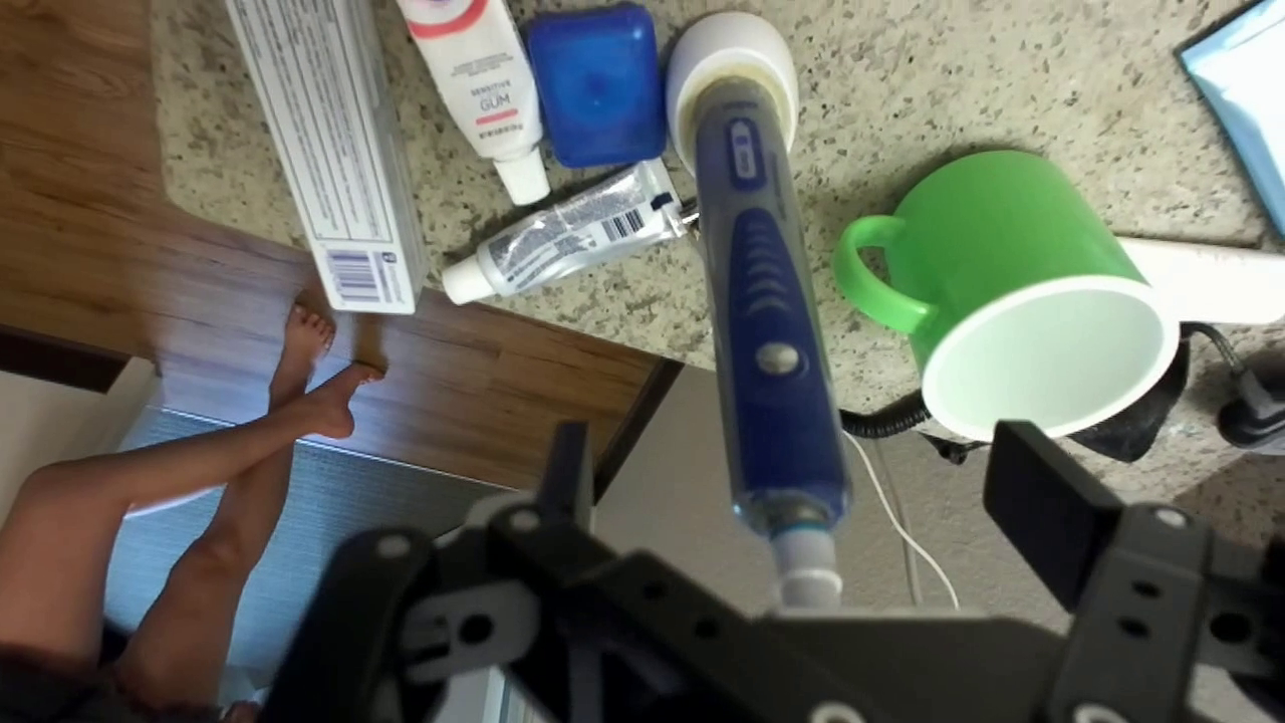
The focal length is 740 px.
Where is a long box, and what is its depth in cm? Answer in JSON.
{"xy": [327, 130], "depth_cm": 24.4}
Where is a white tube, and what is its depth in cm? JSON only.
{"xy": [483, 86], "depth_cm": 25.5}
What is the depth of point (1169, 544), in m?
0.108
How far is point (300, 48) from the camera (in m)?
0.225
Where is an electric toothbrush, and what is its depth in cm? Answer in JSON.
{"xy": [767, 291], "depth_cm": 17.0}
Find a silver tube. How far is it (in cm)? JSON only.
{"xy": [572, 236], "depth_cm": 29.8}
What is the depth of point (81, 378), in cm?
162.9
